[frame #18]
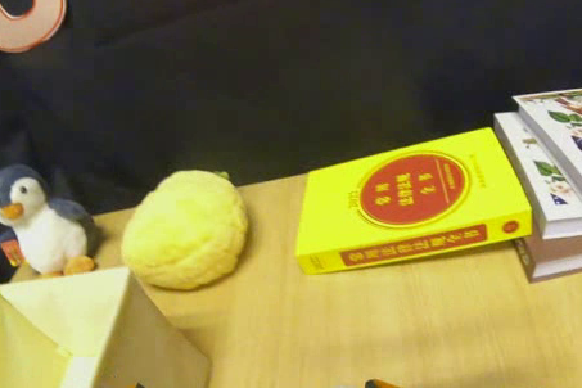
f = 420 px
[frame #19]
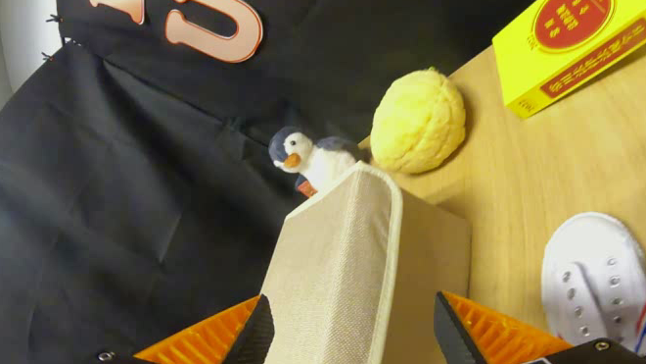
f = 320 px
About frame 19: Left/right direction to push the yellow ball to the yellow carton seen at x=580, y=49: right.
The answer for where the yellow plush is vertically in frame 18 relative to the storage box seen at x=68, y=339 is up.
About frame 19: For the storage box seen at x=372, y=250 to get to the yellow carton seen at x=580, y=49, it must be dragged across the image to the right.
